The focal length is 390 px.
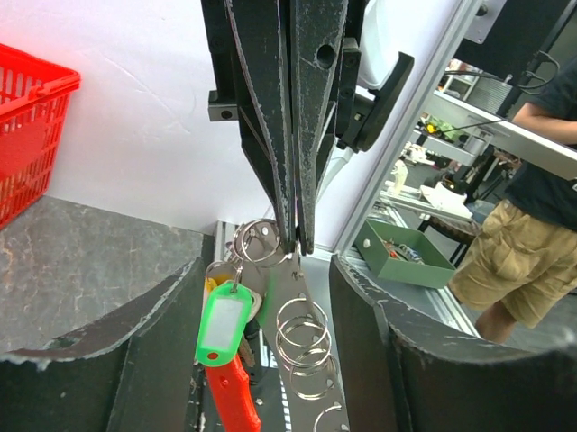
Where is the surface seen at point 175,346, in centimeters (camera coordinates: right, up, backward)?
(-3.0, -3.4, -10.1)

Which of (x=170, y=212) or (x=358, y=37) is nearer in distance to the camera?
(x=358, y=37)

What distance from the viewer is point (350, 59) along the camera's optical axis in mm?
186

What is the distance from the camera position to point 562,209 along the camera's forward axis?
1.231 meters

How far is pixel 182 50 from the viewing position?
0.681 meters

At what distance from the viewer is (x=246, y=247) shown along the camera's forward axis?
20.2 cm

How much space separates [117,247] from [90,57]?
34.0cm

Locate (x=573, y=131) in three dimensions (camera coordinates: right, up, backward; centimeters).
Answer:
(77.3, 22.9, -108.3)

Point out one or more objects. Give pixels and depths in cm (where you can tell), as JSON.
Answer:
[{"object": "held ring", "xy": [261, 241]}, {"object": "green-headed key", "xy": [224, 319], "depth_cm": 18.8}]

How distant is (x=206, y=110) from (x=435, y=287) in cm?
66.5

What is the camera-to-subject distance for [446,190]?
1447 millimetres

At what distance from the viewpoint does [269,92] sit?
0.158 meters

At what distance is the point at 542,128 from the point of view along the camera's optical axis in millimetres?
1144

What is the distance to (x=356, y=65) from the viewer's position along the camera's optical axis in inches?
7.48

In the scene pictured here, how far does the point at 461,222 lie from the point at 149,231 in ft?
3.803

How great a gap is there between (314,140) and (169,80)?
0.625 m

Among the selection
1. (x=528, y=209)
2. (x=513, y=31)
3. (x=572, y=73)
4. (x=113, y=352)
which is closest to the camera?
(x=113, y=352)

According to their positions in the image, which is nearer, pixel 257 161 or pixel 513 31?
pixel 257 161
